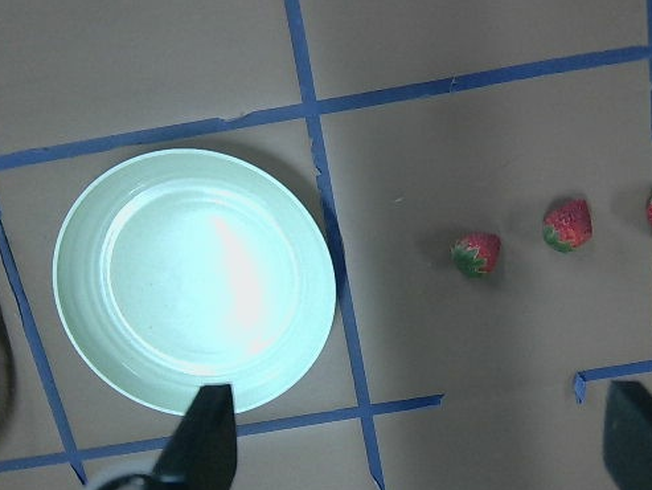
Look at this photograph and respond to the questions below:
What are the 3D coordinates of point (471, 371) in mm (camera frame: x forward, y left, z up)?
(474, -113, -98)

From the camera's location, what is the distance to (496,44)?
40.8 cm

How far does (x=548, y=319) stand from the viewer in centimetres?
46.0

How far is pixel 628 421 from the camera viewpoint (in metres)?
0.127

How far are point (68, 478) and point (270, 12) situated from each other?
0.398 meters

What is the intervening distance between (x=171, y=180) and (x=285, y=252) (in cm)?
9.2

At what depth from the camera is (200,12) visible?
41.6 centimetres

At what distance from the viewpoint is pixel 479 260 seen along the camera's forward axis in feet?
1.377

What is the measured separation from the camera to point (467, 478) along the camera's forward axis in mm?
500

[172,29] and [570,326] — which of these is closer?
[172,29]

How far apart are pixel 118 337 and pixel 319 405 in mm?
160

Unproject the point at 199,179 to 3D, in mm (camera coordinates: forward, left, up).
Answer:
(435, 87, 45)

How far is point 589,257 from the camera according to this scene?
445mm

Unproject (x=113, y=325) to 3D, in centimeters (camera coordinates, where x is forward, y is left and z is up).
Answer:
(46.8, 15.6, -5.9)

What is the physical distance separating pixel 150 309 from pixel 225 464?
13.64 inches

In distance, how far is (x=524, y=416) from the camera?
482mm

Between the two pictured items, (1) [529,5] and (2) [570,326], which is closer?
(1) [529,5]

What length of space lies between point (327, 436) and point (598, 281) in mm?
243

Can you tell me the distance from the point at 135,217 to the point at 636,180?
358 mm

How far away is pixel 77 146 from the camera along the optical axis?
0.445 metres

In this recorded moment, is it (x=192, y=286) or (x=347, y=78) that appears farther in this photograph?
(x=192, y=286)
